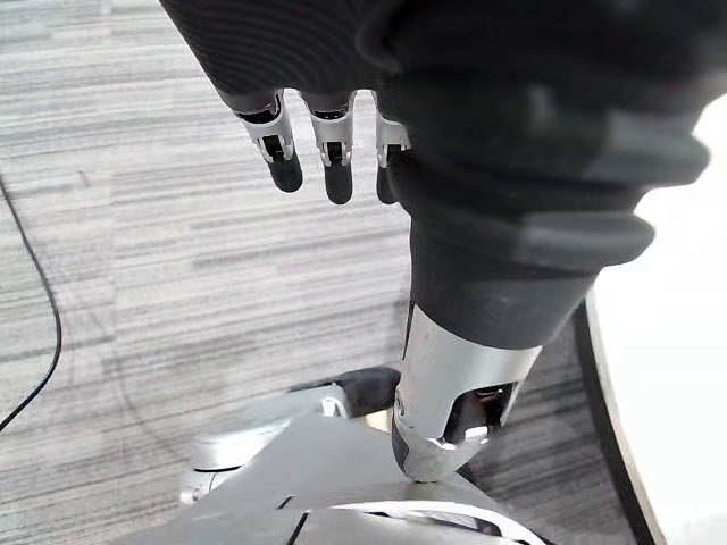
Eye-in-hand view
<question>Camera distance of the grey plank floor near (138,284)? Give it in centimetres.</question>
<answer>~54.9 cm</answer>
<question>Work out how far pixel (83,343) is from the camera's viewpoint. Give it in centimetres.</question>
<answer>~51.8 cm</answer>
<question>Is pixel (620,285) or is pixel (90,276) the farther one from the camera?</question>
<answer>pixel (90,276)</answer>
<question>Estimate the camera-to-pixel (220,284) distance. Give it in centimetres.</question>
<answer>~56.5 cm</answer>
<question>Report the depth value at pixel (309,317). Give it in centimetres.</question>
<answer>~56.7 cm</answer>
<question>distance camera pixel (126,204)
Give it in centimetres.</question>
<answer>~57.6 cm</answer>
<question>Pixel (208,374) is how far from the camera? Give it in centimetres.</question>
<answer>~52.8 cm</answer>
